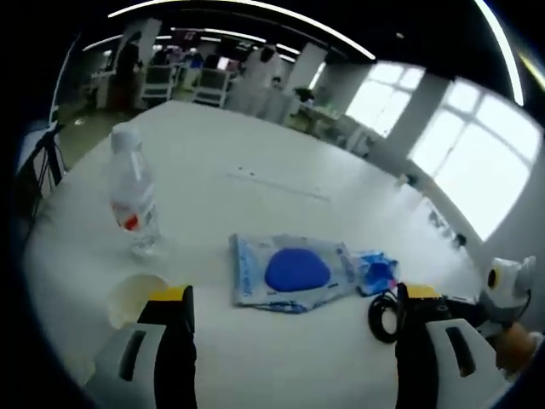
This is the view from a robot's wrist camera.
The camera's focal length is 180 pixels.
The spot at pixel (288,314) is zero centimetres above the work surface.
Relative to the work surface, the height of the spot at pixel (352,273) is three centimetres.
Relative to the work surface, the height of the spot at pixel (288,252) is two centimetres.
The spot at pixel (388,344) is zero centimetres above the work surface.
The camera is twenty-four centimetres above the work surface.
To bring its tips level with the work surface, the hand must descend thirteen centimetres.
